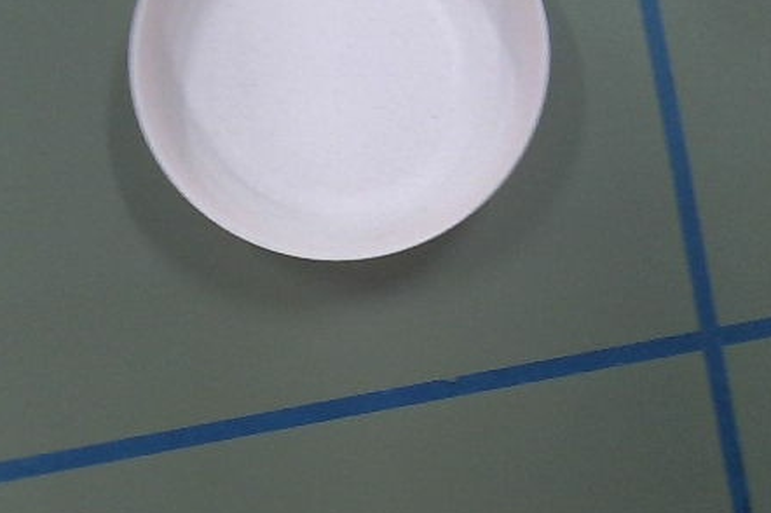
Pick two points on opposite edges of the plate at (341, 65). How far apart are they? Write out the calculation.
Actual span ≈ 21.0 cm
Edge pixels: (131, 84), (546, 84)
Span in pixels = 546 − 131 = 415 px
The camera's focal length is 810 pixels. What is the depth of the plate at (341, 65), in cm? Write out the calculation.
Distance = focal length × actual span ÷ span in pixels = 810 × 21.0 ÷ 415 = 41.0 cm
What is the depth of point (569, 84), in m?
0.425
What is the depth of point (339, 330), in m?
0.415
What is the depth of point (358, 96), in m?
0.419
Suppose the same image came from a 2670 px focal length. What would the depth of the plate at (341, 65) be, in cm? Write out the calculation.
Distance = focal length × actual span ÷ span in pixels = 2670 × 21.0 ÷ 415 = 135.1 cm
